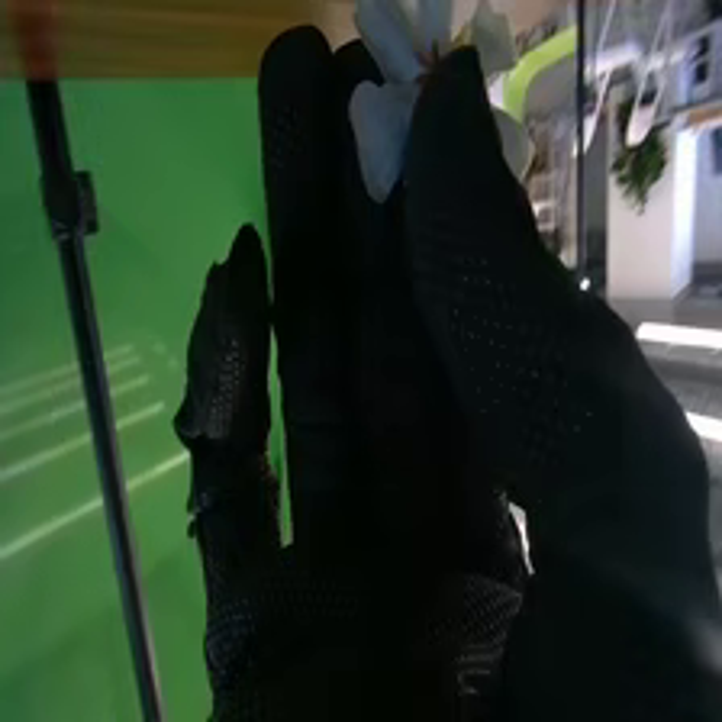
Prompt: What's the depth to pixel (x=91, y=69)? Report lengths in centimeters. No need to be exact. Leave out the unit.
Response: 30

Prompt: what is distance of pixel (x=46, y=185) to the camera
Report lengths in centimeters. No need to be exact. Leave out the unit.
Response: 30

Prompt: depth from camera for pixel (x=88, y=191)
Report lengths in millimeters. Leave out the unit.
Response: 319

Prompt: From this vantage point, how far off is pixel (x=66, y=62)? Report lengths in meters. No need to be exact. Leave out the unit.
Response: 0.28

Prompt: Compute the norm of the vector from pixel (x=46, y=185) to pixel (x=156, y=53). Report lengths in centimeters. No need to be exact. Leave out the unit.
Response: 11

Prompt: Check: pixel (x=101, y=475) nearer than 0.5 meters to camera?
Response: Yes

